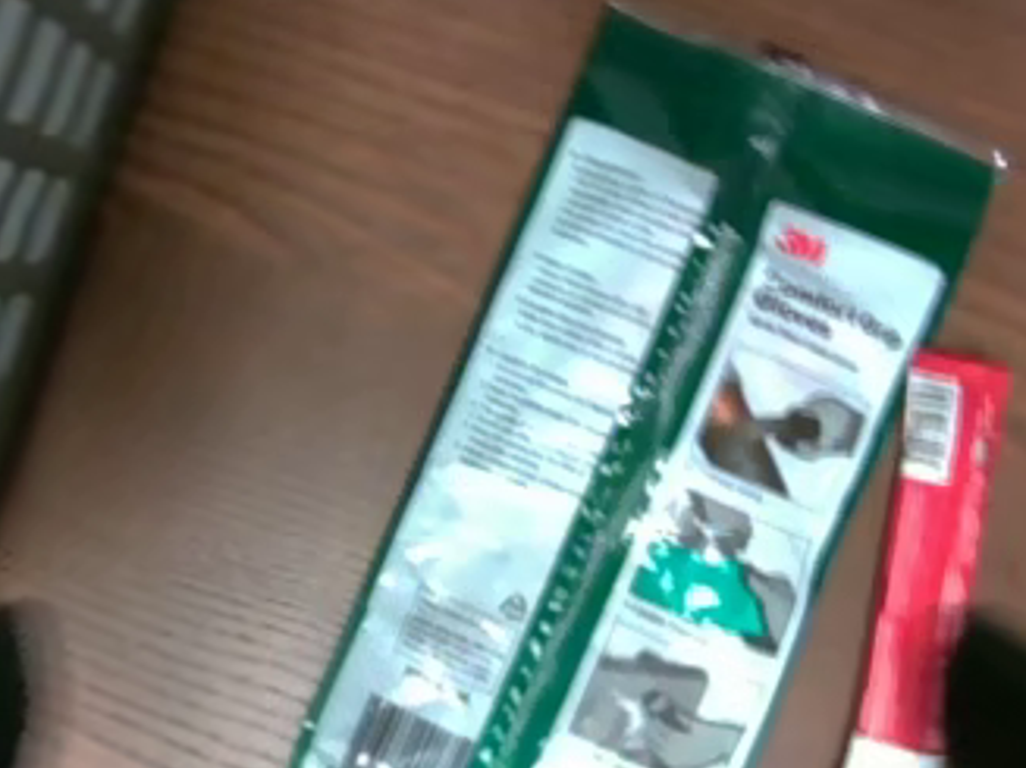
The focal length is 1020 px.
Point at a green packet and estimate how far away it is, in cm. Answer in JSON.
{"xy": [751, 220], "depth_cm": 32.5}
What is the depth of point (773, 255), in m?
0.324
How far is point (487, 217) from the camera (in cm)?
34.1
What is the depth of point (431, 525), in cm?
32.8
